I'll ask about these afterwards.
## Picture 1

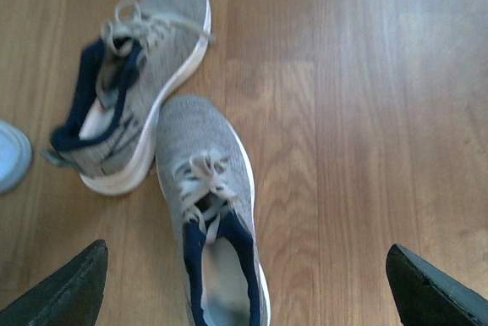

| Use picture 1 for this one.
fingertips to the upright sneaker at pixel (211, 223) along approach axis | 5.5 inches. |
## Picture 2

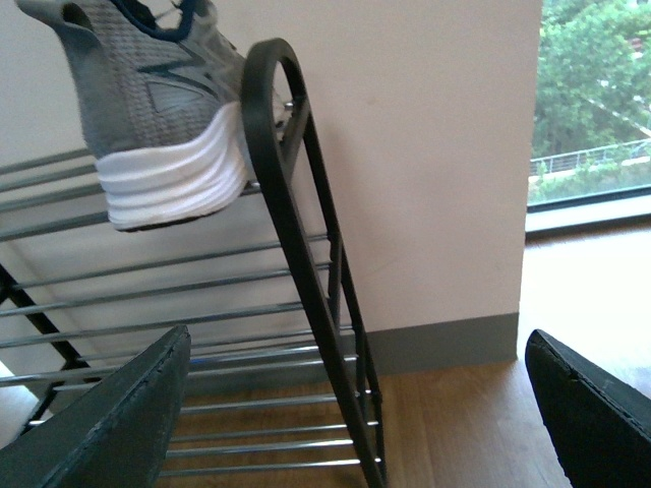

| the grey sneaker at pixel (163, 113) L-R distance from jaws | 3.9 inches to the left. |
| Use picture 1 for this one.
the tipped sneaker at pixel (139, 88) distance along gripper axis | 10.4 inches. |
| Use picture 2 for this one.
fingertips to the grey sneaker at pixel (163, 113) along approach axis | 6.2 inches. |
